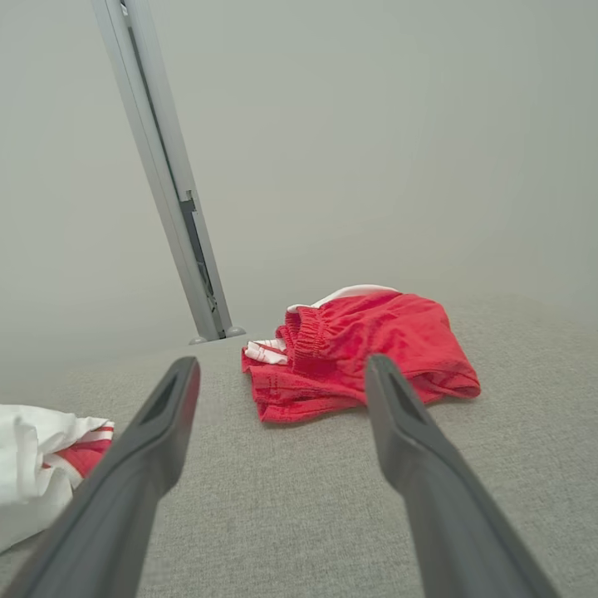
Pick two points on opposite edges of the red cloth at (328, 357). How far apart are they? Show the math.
Physical size ≈ 15.8 cm
Opposite edges: (243, 370), (456, 340)
Size in pixels = √((456 - 243)² + (370 - 340)²) = 215 px
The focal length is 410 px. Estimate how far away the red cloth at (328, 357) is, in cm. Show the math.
Distance from the camera = focal length × physical size / size in pixels = 410 × 15.8 / 215 = 30.1 cm
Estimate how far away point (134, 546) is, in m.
0.07
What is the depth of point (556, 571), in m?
0.18
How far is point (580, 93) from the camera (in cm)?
66.6
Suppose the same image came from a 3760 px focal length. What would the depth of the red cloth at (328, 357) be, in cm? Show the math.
Distance from the camera = focal length × physical size / size in pixels = 3760 × 15.8 / 215 = 276.3 cm
